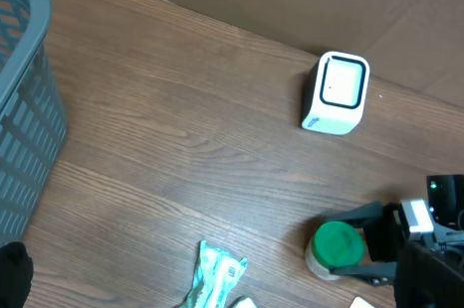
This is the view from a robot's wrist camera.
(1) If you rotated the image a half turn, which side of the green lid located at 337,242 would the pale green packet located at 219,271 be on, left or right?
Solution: right
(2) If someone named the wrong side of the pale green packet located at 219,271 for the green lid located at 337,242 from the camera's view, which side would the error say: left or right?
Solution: left
